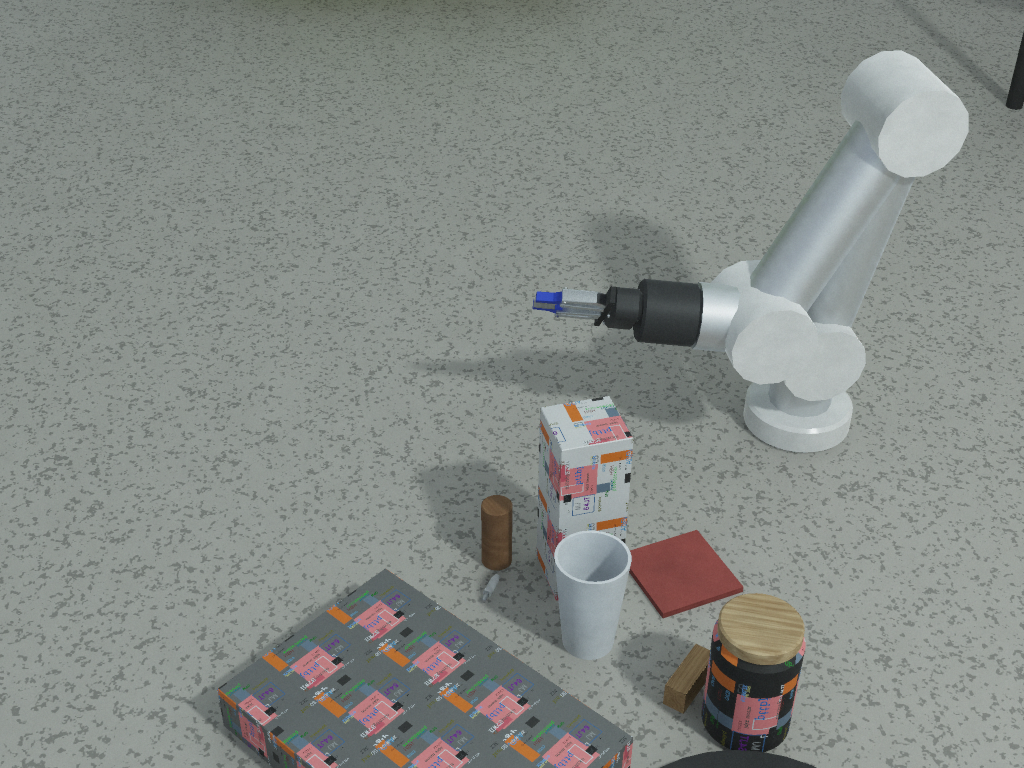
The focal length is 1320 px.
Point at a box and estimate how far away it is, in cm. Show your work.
Location: (581, 475)
Edges: (538, 497), (628, 499)
Apparent size = √((628 - 538)² + (499 - 497)²) = 90 px
Actual size ≈ 9.2 cm
Distance = focal length × actual size / apparent size = 1320 × 9.2 / 90 = 134.9 cm
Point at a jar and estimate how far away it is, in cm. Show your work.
Location: (753, 672)
Edges: (743, 749), (765, 594)
Apparent size = √((765 - 743)² + (749 - 594)²) = 157 px
Actual size ≈ 14.0 cm
Distance = focal length × actual size / apparent size = 1320 × 14.0 / 157 = 117.7 cm
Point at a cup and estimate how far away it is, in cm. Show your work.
Location: (587, 599)
Edges: (592, 531), (592, 659)
Apparent size = 659 - 531 = 128 px
Actual size ≈ 12.3 cm
Distance = focal length × actual size / apparent size = 1320 × 12.3 / 128 = 126.8 cm
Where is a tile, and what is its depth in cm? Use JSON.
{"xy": [682, 574], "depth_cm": 134.9}
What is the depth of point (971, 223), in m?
1.958
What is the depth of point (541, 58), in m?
2.449
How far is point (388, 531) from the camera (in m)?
1.408
